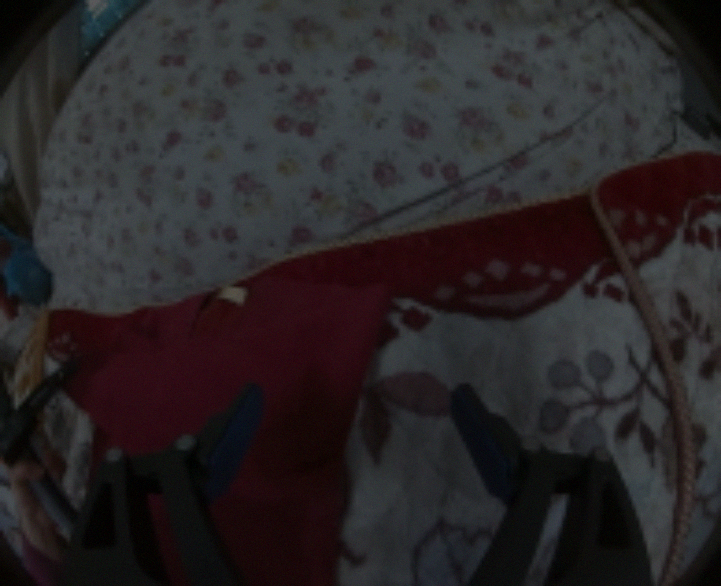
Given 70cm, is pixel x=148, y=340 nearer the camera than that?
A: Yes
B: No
A
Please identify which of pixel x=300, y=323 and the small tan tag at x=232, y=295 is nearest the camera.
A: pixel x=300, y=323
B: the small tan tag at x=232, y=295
A
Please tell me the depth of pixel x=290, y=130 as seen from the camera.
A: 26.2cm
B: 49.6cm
A
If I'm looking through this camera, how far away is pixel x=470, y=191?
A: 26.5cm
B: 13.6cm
A
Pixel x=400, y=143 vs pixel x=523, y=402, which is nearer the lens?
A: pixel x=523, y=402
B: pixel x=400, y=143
A
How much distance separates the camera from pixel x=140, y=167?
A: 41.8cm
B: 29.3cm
B
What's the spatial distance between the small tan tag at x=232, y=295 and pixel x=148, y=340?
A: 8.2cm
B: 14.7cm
B
